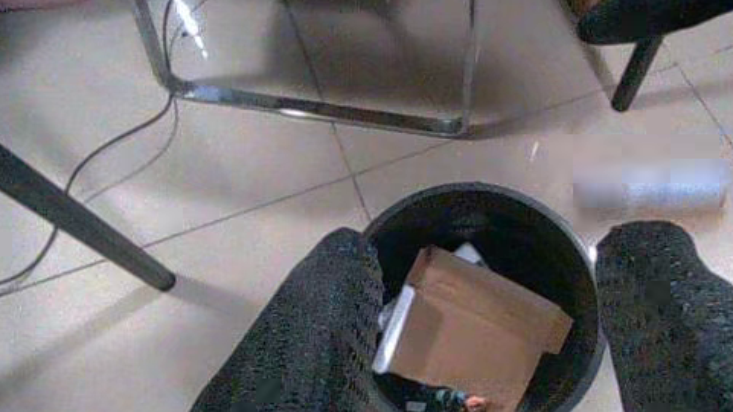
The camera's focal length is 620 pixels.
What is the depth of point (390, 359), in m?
0.67
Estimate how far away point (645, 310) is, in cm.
8.2
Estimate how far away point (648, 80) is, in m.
0.97
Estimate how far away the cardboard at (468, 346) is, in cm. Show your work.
Actual size ≈ 13.5 cm
Edge pixels: (450, 387), (501, 276)
Apparent size = √((501 - 450)² + (387 - 276)²) = 122 px
Depth = focal length · actual size / apparent size = 620 · 13.5 / 122 = 68.6 cm
